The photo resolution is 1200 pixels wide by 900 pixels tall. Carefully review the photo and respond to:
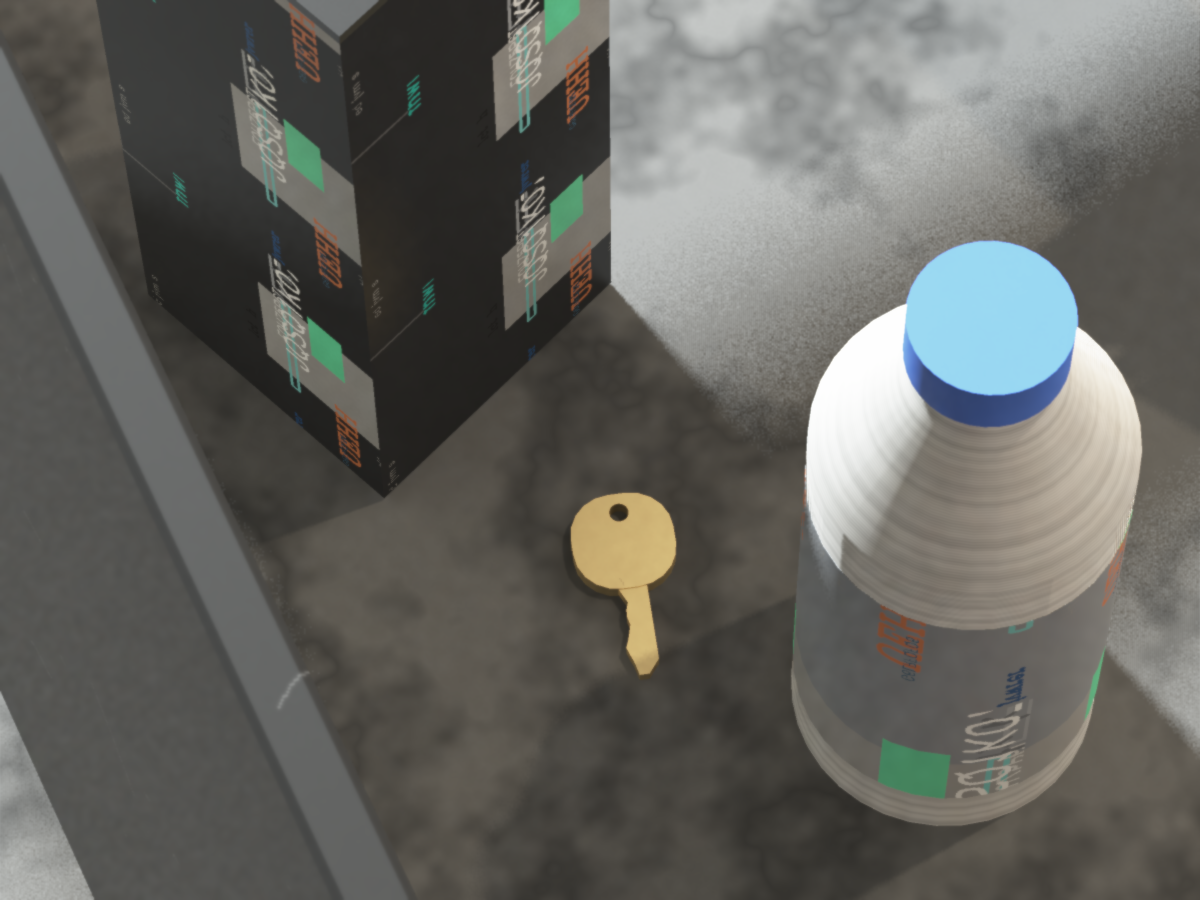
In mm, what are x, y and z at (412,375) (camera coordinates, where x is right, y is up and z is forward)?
(-37, 15, 1072)

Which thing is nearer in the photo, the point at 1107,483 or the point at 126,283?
the point at 1107,483

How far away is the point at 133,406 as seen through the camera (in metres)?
0.58

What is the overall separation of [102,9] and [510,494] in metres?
0.15

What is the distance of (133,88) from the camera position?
1037 mm

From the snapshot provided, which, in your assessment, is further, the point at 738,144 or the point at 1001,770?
the point at 738,144

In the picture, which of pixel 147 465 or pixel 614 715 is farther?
pixel 614 715

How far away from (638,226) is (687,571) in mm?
80

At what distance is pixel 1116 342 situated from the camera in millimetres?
1121

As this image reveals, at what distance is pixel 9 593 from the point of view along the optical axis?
2.722 feet

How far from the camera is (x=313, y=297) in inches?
41.21

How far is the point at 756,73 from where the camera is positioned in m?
1.15

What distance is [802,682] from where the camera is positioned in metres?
1.06

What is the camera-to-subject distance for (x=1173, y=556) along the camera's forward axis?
3.611 ft

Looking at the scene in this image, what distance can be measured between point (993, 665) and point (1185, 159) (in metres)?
0.18

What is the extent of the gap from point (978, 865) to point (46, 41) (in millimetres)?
270

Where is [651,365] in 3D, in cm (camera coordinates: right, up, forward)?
(1.1, 1.8, 112.0)

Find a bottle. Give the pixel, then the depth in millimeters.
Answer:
[961,541], 965 millimeters
